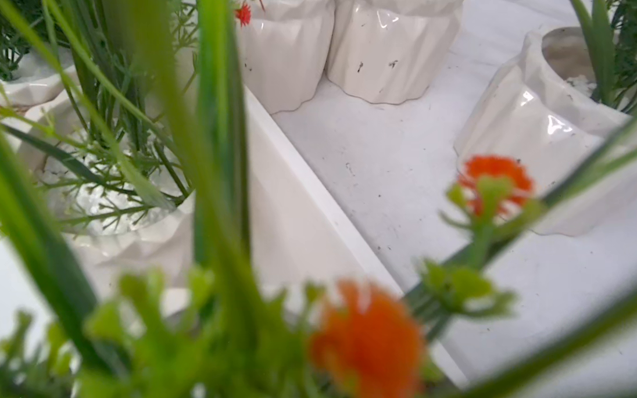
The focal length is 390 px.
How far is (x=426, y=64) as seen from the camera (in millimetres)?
286

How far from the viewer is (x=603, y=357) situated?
0.758 ft

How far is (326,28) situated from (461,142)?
114 mm

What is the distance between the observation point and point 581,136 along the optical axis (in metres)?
0.22

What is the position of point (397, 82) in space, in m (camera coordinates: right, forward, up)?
(0.053, 0.291, 0.079)

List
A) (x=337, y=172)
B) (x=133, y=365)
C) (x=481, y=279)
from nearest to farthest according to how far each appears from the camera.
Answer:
1. (x=133, y=365)
2. (x=481, y=279)
3. (x=337, y=172)

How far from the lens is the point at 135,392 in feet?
0.11

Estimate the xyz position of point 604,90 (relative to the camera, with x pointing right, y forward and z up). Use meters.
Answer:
(0.136, 0.222, 0.052)

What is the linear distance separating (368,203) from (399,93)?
9.3 centimetres

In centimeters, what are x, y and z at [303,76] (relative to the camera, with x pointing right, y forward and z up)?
(-1.3, 26.9, 8.0)

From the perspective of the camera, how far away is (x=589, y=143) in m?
0.22

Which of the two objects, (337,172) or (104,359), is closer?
(104,359)

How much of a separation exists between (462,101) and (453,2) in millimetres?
88

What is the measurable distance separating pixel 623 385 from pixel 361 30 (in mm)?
220

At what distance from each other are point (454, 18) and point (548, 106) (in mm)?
87

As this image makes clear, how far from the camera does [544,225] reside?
0.26 m

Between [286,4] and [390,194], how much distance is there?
127 mm

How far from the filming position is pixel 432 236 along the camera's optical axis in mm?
250

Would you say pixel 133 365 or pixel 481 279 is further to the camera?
pixel 481 279

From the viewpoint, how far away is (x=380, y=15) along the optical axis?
0.842 feet

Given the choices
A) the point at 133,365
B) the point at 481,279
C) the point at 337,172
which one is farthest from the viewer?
the point at 337,172

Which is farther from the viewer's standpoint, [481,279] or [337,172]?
[337,172]

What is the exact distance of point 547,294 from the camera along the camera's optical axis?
9.61 inches
